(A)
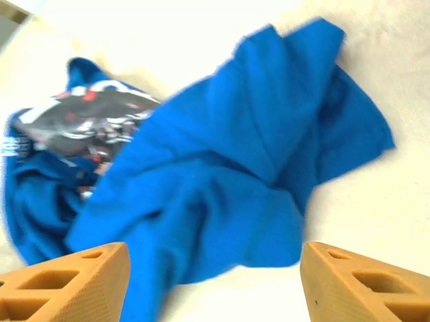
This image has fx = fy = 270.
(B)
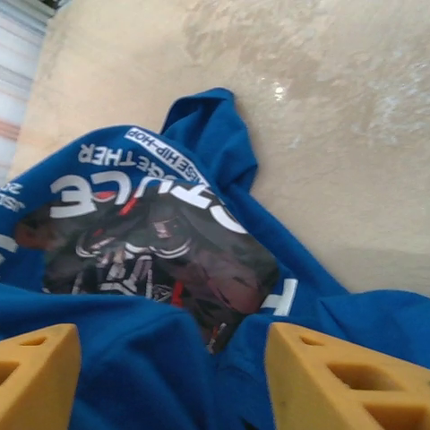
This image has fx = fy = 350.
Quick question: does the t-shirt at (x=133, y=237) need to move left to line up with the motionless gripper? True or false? False
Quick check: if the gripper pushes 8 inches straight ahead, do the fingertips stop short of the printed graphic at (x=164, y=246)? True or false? False
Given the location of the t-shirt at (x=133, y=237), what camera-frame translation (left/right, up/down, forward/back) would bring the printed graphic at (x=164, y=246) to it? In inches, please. 0.7 inches left, 0.2 inches up and 0.4 inches forward
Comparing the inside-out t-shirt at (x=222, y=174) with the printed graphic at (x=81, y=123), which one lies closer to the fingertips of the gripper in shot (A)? The inside-out t-shirt
